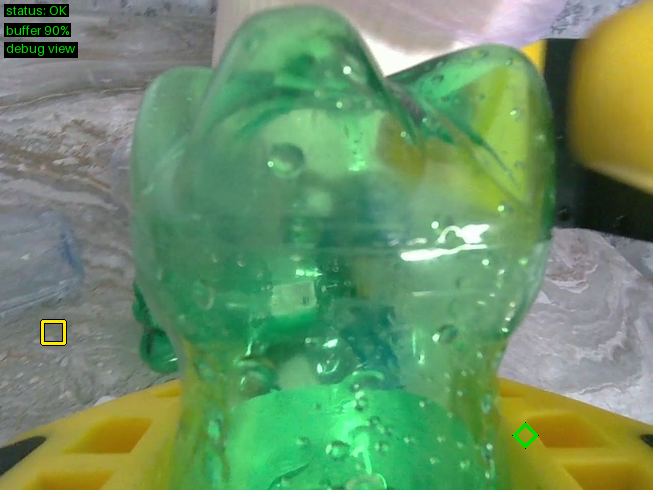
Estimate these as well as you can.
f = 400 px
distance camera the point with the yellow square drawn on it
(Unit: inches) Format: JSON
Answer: {"answer_in": 9.2}
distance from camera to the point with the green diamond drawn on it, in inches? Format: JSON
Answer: {"answer_in": 2.4}
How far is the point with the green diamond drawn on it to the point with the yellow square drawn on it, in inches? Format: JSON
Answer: {"answer_in": 10.2}
